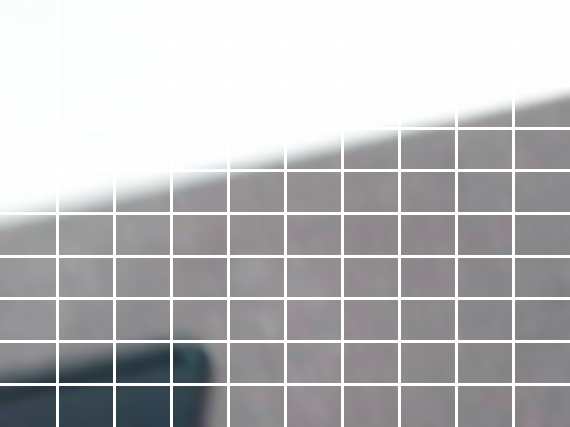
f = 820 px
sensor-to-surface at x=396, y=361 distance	42.8 centimetres
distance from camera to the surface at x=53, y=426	44.3 centimetres
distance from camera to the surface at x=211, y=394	44.0 centimetres
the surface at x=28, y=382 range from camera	49.0 centimetres
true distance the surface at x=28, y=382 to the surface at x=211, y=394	12.4 centimetres
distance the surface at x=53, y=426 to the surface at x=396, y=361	18.8 centimetres
